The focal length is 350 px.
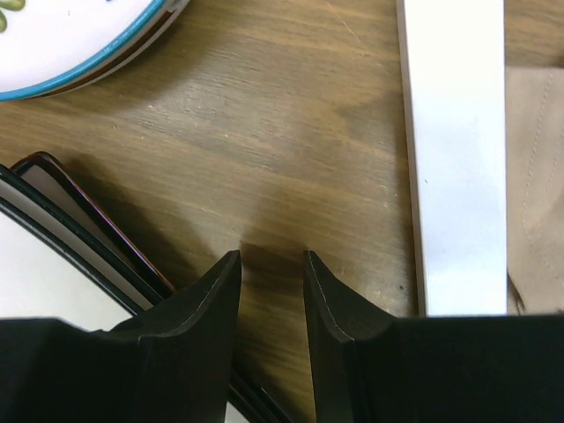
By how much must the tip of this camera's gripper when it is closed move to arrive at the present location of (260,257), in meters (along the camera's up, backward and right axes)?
(0.000, -0.007, -0.005)

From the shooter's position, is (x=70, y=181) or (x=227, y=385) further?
(x=70, y=181)

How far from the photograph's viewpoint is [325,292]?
0.316 feet

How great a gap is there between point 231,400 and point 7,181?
114 millimetres

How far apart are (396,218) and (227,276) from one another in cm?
7.5

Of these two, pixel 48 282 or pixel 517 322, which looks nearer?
pixel 517 322

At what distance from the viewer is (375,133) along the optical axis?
13.9 cm

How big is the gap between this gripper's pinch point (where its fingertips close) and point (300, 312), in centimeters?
3.1

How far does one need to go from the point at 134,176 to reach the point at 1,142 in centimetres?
6.5

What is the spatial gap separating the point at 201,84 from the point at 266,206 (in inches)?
2.26

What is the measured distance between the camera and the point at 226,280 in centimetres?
11.6

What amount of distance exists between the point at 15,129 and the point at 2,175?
0.049m

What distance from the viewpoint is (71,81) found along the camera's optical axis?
11.6 cm

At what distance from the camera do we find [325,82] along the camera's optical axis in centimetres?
13.6

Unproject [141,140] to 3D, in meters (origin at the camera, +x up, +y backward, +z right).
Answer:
(0.032, -0.150, -0.062)

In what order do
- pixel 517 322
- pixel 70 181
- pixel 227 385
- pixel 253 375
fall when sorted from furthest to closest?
pixel 253 375 → pixel 70 181 → pixel 227 385 → pixel 517 322

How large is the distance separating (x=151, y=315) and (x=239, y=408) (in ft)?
0.244

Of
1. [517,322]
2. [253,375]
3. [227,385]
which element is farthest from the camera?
[253,375]

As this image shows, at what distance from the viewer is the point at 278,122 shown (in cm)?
14.2

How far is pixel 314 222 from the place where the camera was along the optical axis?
0.150m

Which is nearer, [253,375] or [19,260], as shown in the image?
[19,260]

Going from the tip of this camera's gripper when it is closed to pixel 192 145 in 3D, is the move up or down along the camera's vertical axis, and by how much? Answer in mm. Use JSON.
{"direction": "up", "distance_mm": 49}

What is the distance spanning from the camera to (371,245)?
149 mm

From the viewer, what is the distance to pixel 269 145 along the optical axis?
0.144 m

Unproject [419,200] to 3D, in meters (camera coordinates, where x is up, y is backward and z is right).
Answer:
(0.005, -0.124, 0.049)

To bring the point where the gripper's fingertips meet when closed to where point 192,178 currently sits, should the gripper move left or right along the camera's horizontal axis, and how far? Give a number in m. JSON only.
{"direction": "left", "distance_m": 0.034}

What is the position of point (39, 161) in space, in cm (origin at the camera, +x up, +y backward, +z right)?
(2.1, -13.6, -9.8)
